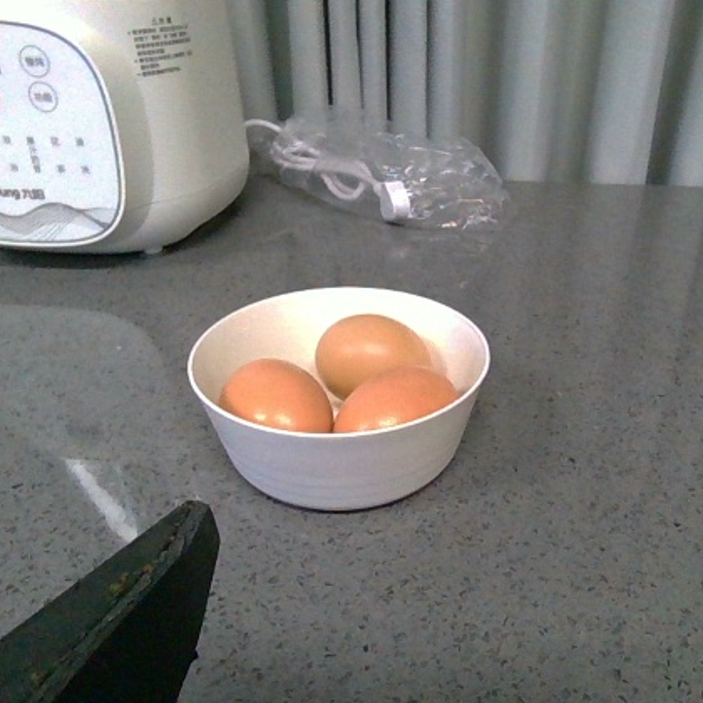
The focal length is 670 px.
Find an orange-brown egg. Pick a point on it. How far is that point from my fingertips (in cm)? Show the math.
Where the fingertips would meet: at (474, 522), depth ~ 10.0 cm
Orange-brown egg: at (277, 394), depth ~ 24.8 cm
Ahead = object depth - fingertip depth = 24.8 - 10.0 = 14.8 cm
Right of the fingertips ~ -6.2 cm
Down from the fingertips ~ -1.5 cm
Distance = sqrt(ahead**2 + right**2 + down**2) = sqrt(14.8**2 + (-6.2)**2 + (-1.5)**2) = 16.1 cm
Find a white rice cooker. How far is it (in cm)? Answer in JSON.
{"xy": [64, 97], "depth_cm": 38.1}
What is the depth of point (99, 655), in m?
0.070
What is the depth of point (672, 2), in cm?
59.4
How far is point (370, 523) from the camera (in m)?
0.249
